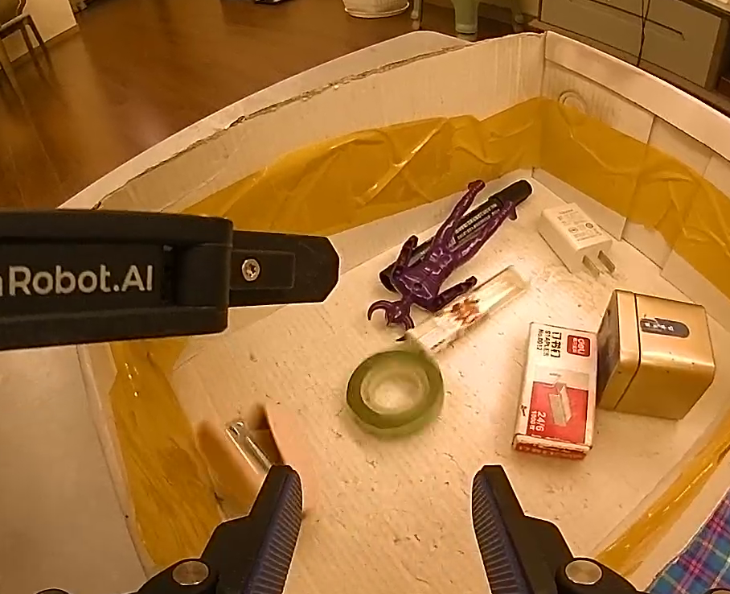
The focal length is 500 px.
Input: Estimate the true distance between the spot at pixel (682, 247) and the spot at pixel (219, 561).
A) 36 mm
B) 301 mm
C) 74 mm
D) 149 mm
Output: B
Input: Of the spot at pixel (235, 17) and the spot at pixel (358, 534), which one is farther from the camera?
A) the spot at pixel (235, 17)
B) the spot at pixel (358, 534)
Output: A
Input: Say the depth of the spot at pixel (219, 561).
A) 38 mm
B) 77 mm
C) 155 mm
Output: B
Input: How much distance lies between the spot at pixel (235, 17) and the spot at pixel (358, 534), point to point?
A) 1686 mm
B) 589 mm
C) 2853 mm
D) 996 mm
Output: C
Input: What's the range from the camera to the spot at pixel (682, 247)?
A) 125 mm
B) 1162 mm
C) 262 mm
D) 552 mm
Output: C
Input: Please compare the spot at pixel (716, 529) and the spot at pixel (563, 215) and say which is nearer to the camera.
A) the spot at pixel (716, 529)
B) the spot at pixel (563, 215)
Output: A
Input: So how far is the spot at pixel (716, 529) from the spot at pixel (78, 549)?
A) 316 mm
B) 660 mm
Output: A
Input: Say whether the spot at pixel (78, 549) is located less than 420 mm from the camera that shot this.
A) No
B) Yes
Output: B
